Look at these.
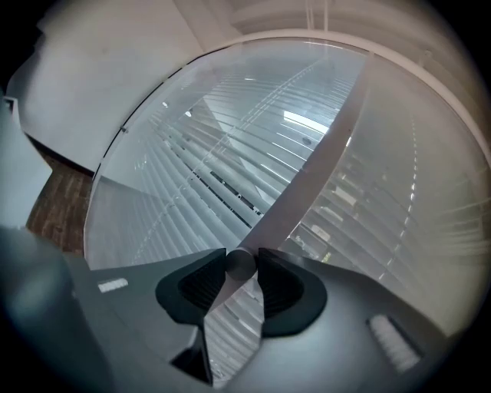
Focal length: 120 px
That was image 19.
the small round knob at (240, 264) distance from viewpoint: 3.8 in
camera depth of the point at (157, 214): 8.1 in
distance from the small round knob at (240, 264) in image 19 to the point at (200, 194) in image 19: 5.0 in
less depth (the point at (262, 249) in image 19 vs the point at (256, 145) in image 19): the point at (262, 249) in image 19
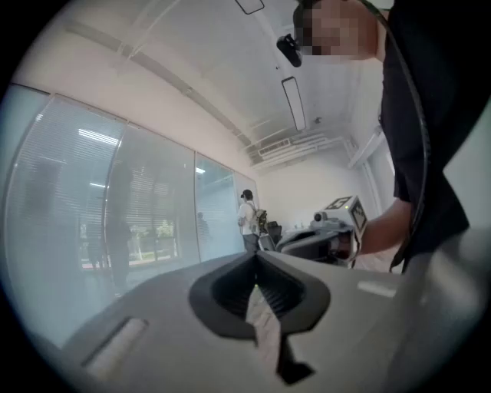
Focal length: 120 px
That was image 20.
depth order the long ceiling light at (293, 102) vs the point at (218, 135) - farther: the point at (218, 135)
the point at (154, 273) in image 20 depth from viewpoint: 31.5 in
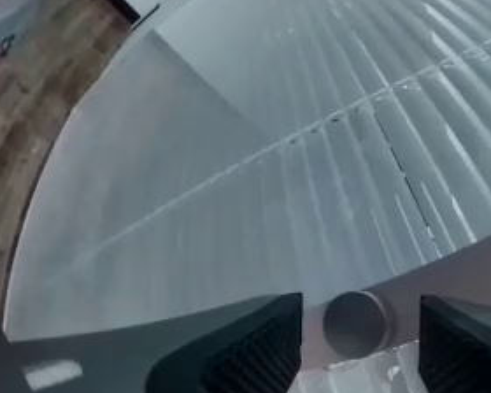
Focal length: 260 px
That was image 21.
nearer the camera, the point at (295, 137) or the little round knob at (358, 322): the little round knob at (358, 322)
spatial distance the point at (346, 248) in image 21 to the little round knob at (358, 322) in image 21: 2.3 in
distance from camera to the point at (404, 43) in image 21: 7.8 in
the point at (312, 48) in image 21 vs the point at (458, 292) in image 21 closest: the point at (458, 292) in image 21
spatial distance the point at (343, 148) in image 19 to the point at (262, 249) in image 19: 5.9 in
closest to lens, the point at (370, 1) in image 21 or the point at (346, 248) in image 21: the point at (346, 248) in image 21
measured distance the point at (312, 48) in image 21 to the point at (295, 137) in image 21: 5.4 in
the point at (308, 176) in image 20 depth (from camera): 116.1 in
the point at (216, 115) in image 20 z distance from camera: 87.0 in
